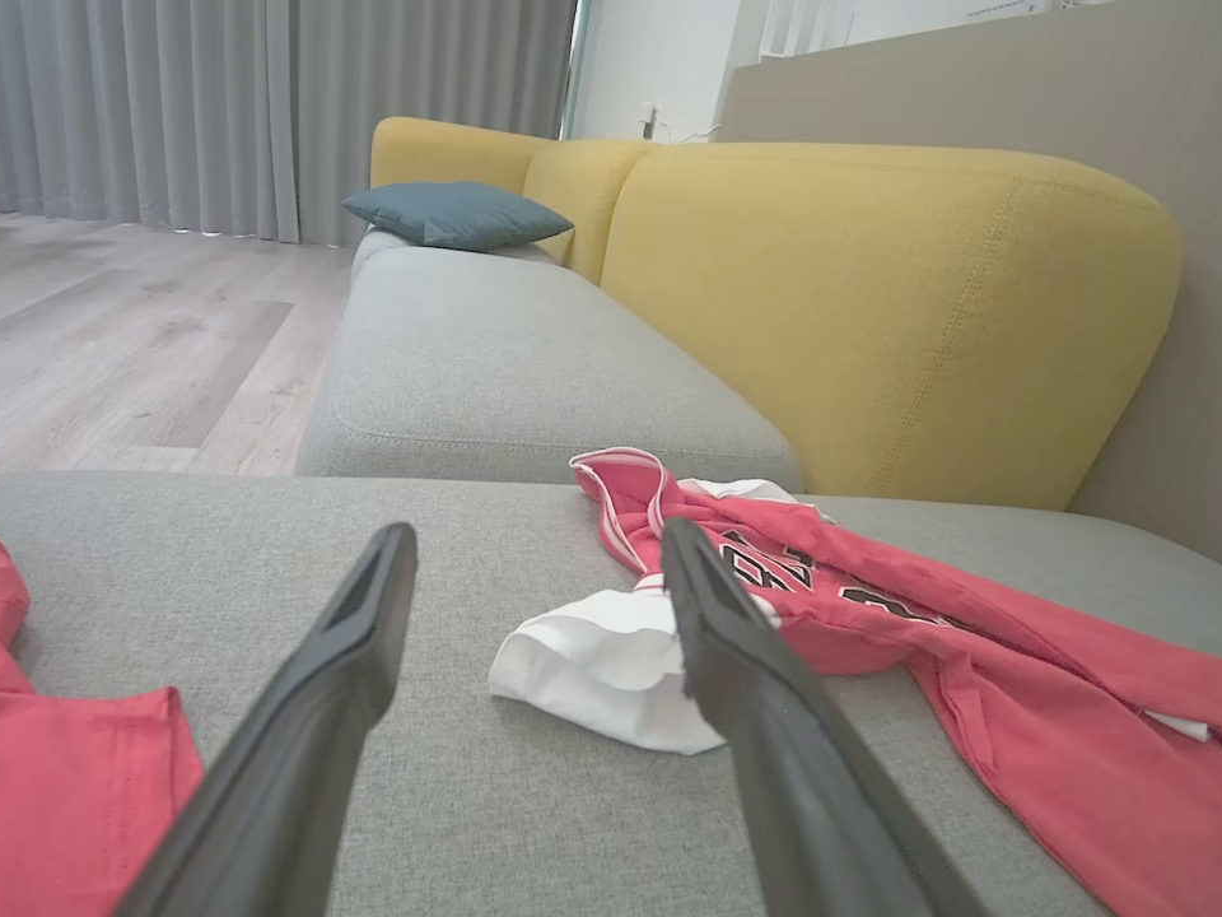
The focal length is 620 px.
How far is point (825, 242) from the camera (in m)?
0.763
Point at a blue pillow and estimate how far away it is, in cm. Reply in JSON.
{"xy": [447, 214], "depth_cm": 157.2}
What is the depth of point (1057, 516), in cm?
59.7
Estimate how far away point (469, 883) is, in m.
0.197
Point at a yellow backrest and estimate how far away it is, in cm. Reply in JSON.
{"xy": [917, 291], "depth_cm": 62.3}
